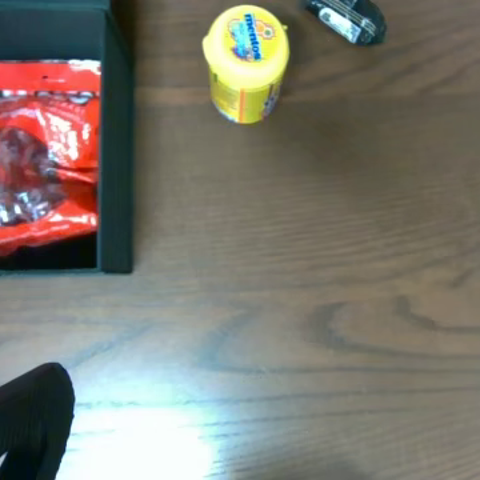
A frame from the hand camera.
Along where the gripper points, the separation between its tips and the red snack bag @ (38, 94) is 26 centimetres.
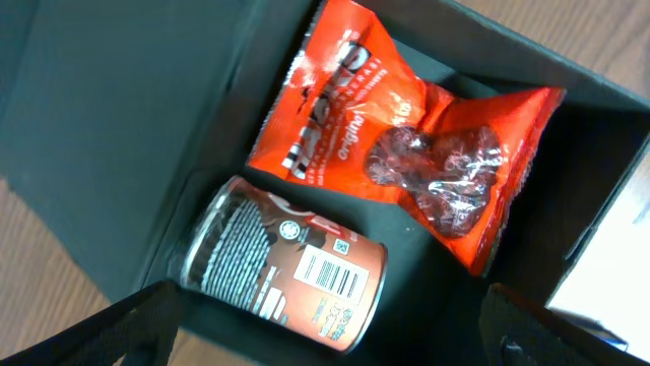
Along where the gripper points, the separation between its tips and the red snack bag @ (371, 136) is 11 centimetres.
